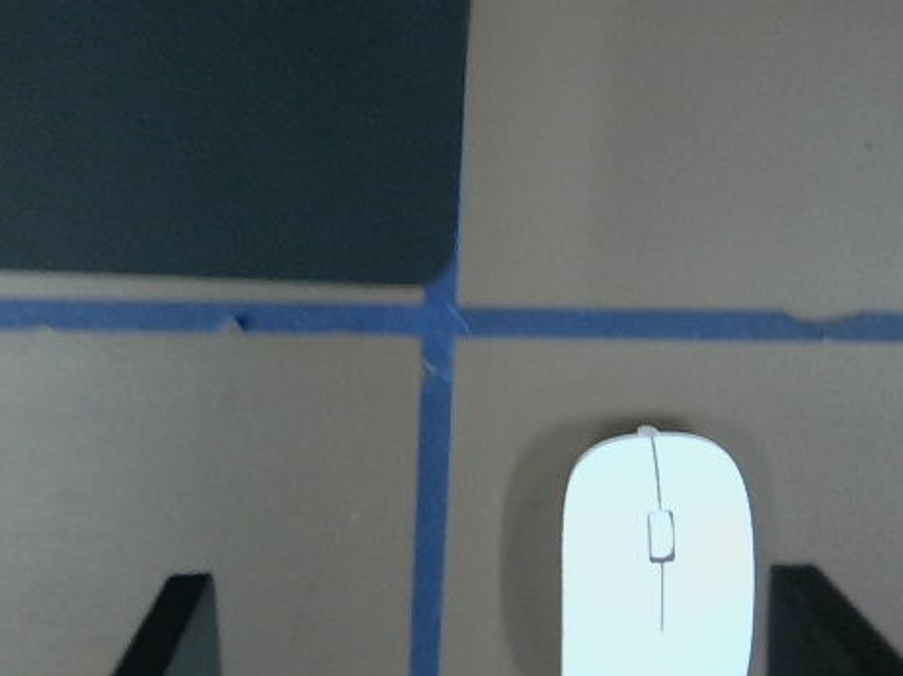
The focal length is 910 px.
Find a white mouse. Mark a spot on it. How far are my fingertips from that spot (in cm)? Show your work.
Where the fingertips would meet: at (486, 591), depth ≈ 16.0 cm
White mouse: at (656, 509), depth ≈ 26.9 cm
Ahead = object depth - fingertip depth = 26.9 - 16.0 = 10.9 cm
Right of the fingertips ≈ 5.8 cm
Down from the fingertips ≈ 1.5 cm
Distance = sqrt(ahead^2 + right^2 + down^2) = sqrt(10.9^2 + 5.8^2 + 1.5^2) = 12.4 cm
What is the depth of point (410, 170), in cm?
25.6
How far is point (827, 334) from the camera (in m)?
0.274
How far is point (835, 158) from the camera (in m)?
0.260
